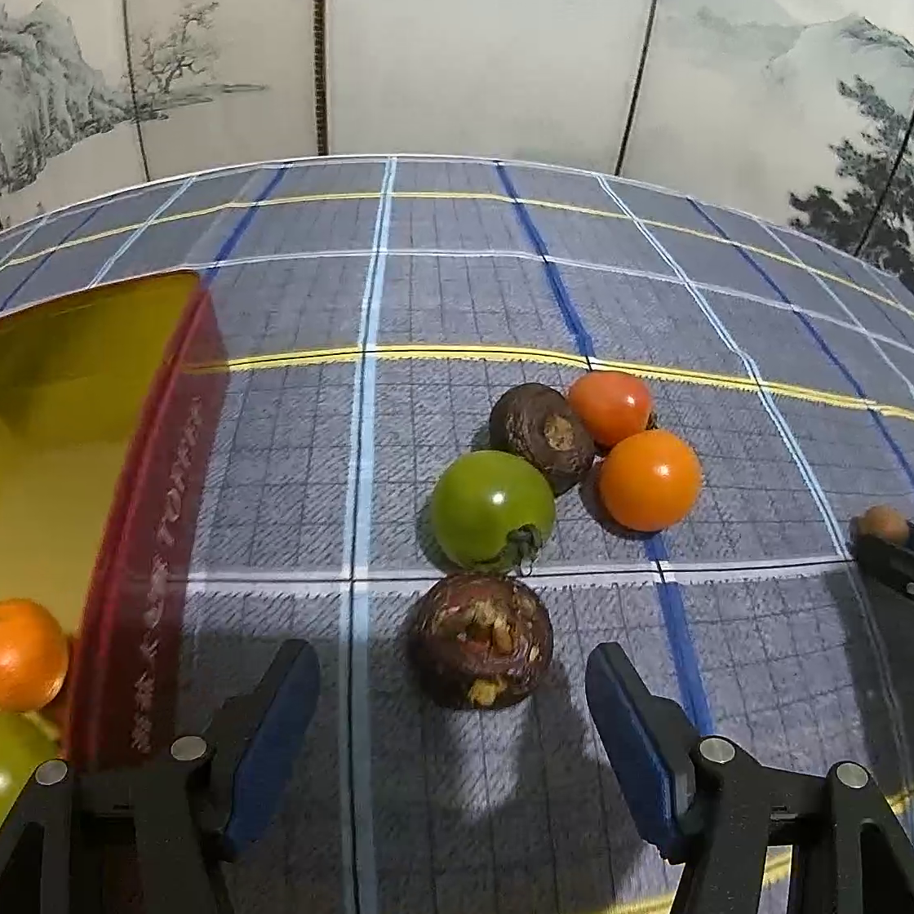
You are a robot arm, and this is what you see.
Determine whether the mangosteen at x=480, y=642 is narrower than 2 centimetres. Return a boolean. False
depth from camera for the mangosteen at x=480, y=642 12.1 centimetres
